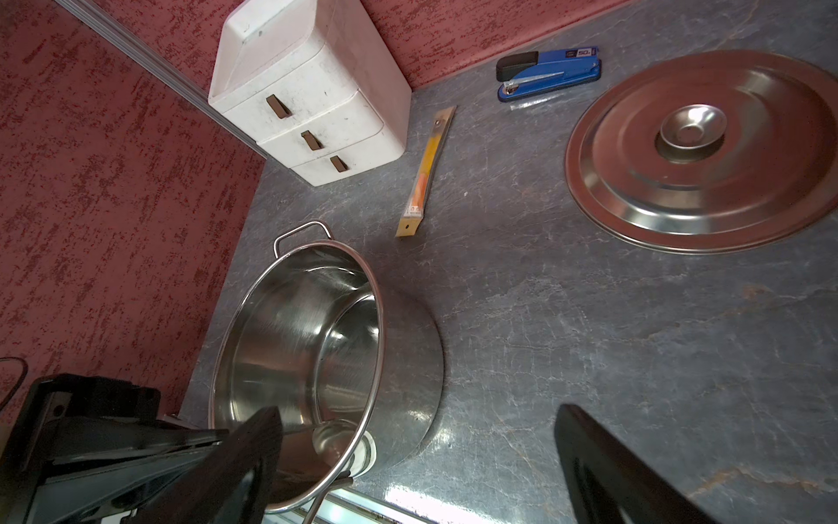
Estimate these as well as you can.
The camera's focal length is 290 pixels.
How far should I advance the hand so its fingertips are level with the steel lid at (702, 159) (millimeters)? 283 millimeters
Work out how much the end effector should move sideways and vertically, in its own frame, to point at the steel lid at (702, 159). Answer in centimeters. right by 32.4 centimeters and up by 3.3 centimeters
